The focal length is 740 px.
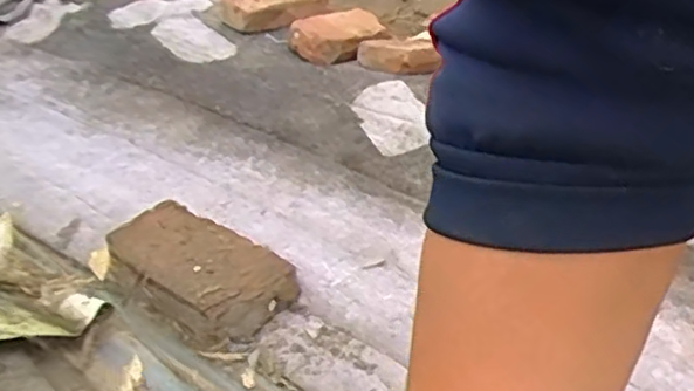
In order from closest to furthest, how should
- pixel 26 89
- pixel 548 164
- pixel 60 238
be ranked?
pixel 548 164
pixel 60 238
pixel 26 89

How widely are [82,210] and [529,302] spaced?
91.8cm

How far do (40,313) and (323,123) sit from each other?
1.931 ft

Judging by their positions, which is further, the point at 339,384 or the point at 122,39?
the point at 122,39

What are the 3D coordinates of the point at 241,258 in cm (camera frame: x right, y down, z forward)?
(-12.2, 7.3, 86.7)

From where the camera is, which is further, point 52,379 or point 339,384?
point 339,384

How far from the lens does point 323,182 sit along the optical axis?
109.2 cm

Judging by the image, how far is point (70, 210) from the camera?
41.04 inches

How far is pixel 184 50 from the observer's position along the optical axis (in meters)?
1.49

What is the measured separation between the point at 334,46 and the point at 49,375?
0.96m

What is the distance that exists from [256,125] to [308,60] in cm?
25.4

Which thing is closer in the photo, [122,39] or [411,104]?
[411,104]

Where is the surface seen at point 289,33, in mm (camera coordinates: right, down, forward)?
(-114, -323, 1496)

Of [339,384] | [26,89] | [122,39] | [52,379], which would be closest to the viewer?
[52,379]

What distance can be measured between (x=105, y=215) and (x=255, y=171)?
230mm

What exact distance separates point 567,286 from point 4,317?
0.66 metres

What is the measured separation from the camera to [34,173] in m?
1.10

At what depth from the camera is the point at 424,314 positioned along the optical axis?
261 millimetres

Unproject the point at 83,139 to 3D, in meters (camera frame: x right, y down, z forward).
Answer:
(-0.435, -0.092, 1.244)

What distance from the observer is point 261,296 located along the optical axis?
0.83 meters

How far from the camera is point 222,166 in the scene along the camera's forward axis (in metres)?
1.15

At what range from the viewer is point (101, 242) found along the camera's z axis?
95.6 centimetres

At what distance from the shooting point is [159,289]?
2.803 feet
